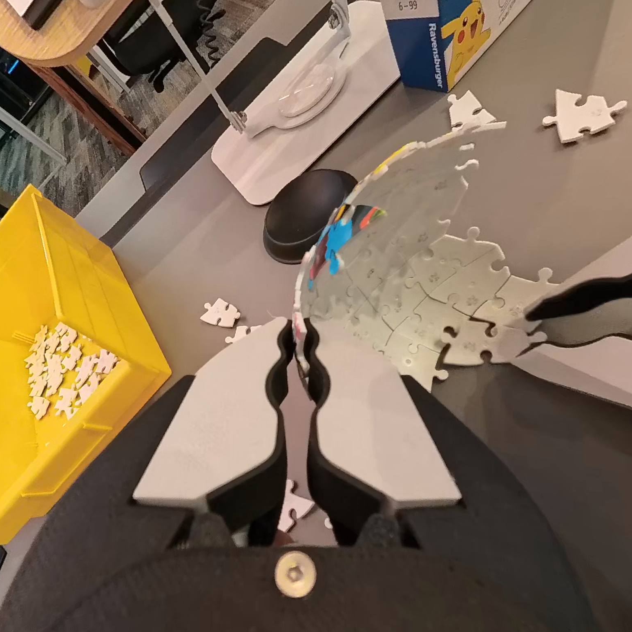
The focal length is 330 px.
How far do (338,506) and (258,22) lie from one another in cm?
64.4

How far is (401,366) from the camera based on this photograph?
18.1 cm

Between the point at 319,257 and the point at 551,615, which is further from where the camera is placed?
the point at 319,257

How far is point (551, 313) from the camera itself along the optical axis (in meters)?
0.155

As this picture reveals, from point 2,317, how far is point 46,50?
33.9cm

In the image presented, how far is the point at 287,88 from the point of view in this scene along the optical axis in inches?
14.34

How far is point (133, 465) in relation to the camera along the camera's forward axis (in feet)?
0.210

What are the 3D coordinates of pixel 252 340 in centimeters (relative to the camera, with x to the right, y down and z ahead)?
(-2.2, 0.9, 10.8)

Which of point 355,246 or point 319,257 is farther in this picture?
point 355,246

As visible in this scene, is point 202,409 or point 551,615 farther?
point 202,409

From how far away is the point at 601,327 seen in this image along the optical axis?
160 mm

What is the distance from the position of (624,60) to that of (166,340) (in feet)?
1.224

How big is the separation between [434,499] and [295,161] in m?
0.318

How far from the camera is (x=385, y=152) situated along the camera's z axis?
0.276 metres

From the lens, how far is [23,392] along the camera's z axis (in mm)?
369

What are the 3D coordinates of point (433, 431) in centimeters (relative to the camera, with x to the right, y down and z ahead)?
(2.7, 2.8, 7.6)

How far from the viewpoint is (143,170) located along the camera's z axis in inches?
19.56

